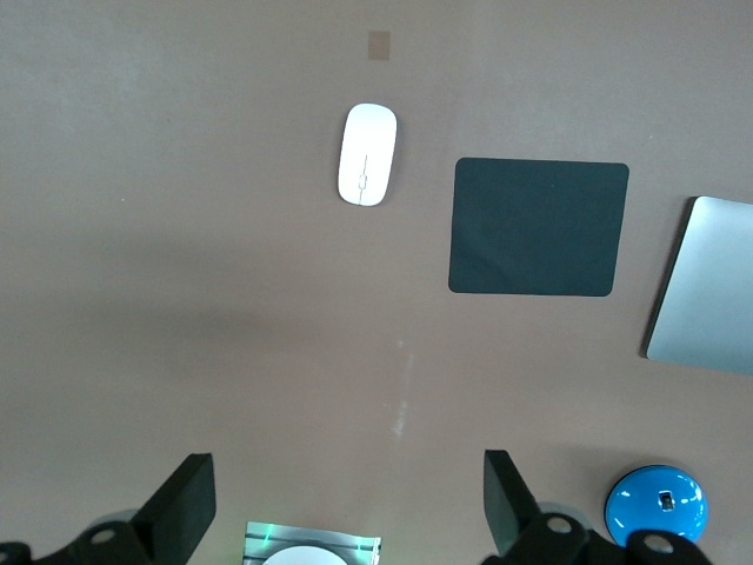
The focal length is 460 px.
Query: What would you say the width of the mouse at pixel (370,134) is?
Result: The true width of the mouse at pixel (370,134) is 58 mm.
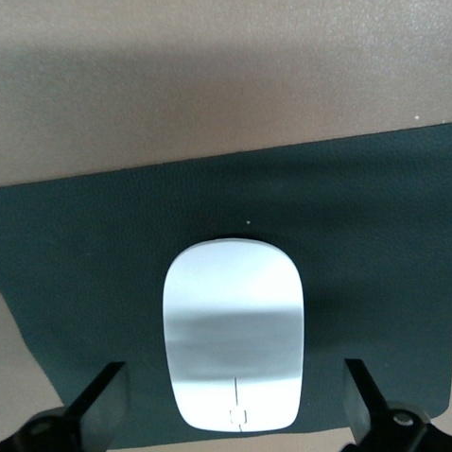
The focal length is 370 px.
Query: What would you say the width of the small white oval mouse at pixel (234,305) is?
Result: The true width of the small white oval mouse at pixel (234,305) is 59 mm.
